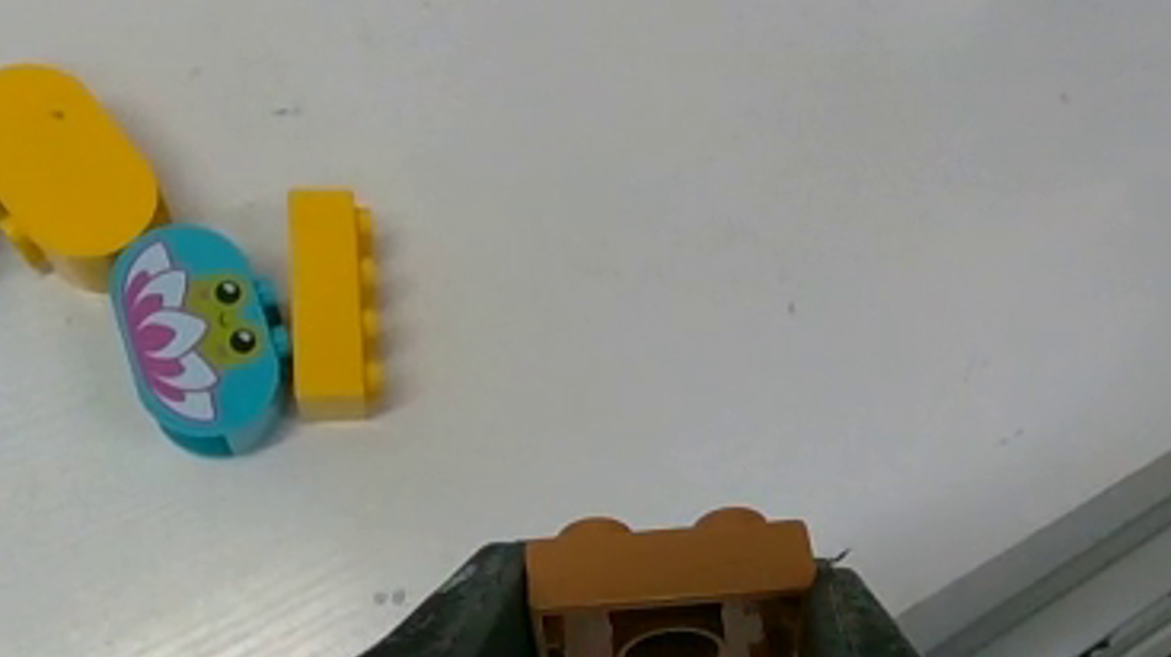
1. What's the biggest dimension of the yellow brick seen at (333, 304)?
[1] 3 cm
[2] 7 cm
2
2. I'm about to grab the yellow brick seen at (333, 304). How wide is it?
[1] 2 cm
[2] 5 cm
1
